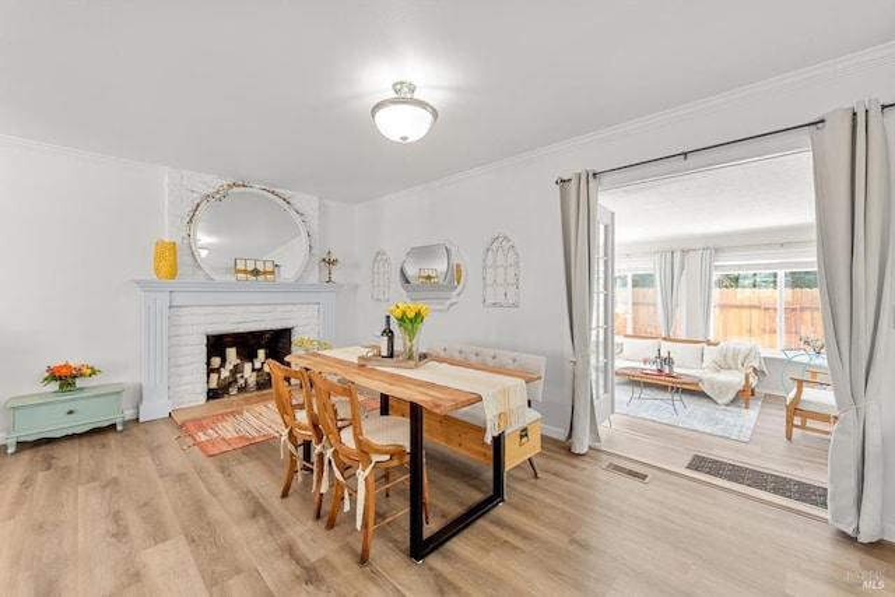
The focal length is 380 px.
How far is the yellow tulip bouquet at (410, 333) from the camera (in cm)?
240.0
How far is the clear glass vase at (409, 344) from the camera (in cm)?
248.8
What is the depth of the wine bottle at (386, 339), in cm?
261.7
